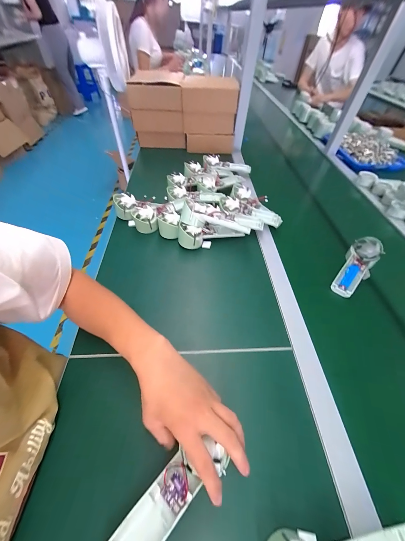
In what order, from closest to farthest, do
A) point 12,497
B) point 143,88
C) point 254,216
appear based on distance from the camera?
point 12,497 < point 254,216 < point 143,88

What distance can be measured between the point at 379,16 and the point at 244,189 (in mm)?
1355

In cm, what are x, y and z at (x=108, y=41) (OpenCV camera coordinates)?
(-64.3, -156.9, 141.3)

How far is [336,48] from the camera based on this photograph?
4.100 feet

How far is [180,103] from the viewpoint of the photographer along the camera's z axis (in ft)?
2.383

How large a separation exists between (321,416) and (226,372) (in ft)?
0.581

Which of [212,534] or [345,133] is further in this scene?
[345,133]

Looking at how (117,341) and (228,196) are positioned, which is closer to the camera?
(117,341)

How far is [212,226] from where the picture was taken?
54.2 centimetres

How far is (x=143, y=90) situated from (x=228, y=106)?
29.3 cm

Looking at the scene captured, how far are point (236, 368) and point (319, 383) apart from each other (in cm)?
15.3

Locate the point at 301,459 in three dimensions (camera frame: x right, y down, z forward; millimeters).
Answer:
(157, 299, 325)

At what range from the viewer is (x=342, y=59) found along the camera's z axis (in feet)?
4.534

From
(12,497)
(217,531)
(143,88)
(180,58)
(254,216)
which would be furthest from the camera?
(180,58)

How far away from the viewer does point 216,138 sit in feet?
2.720

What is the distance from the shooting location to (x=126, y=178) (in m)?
1.955

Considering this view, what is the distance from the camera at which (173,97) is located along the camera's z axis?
0.708 meters

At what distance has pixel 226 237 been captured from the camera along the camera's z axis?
0.539 meters

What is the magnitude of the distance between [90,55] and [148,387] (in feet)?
6.096

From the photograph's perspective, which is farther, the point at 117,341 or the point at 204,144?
the point at 204,144

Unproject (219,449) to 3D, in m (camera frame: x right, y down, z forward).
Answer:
(0.021, 0.221, 0.255)

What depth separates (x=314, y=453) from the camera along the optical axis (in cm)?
32.1

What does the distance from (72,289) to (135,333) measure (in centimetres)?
14.0
